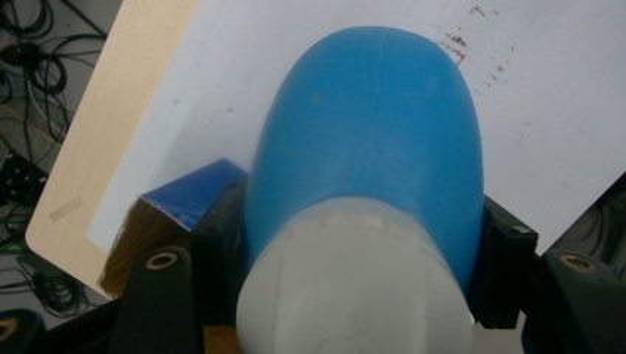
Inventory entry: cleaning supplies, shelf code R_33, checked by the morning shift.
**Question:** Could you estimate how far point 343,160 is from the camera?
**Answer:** 74 mm

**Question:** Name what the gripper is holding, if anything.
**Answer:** a blue plastic bottle

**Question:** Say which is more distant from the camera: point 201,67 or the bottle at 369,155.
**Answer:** point 201,67

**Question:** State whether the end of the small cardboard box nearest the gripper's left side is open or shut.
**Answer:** open

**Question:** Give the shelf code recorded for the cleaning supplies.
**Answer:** R_33

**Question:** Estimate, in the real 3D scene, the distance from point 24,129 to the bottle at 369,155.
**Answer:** 1495 mm

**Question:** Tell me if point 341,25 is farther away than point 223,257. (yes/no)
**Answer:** yes

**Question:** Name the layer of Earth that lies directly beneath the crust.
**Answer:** the mantle

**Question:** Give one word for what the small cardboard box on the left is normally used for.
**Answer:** packaging

